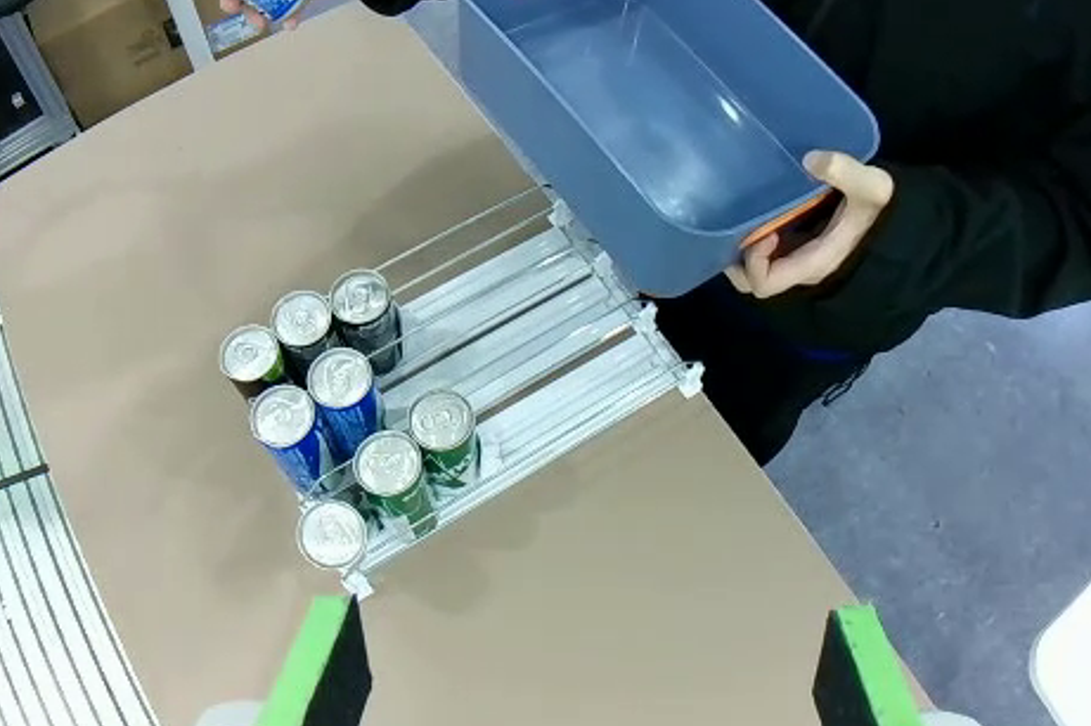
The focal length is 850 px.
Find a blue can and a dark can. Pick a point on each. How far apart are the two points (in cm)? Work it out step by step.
Blue can: at (282, 417), depth: about 62.9 cm
Dark can: at (368, 315), depth: about 69.0 cm
Gap in the image plane: about 9.8 cm
Depth gap = 69.0 - 62.9 = 6.1 cm
Straight-line distance = sqrt(gap in the image plane^2 + depth gap^2) = sqrt(9.8^2 + 6.1^2) = 11.5 cm
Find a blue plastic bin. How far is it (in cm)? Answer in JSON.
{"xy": [661, 98], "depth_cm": 63.7}
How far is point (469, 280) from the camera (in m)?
0.844
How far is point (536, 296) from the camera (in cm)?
84.1
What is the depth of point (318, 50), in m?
0.965
